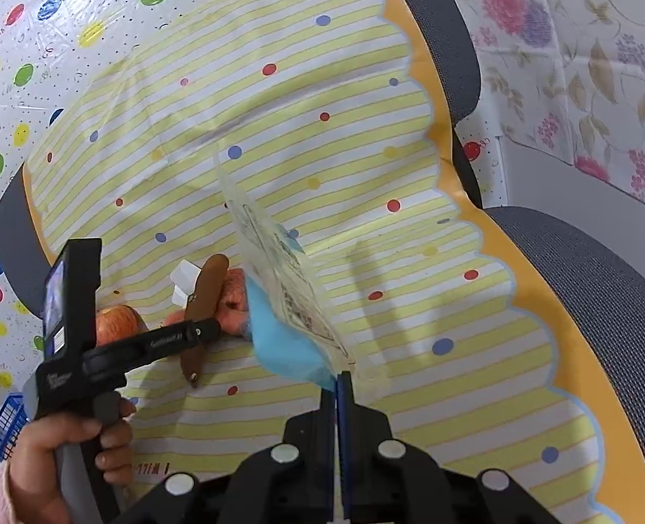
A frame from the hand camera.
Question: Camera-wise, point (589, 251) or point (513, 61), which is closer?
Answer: Point (589, 251)

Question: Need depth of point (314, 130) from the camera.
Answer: 32.1cm

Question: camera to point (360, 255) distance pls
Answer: 34.0cm

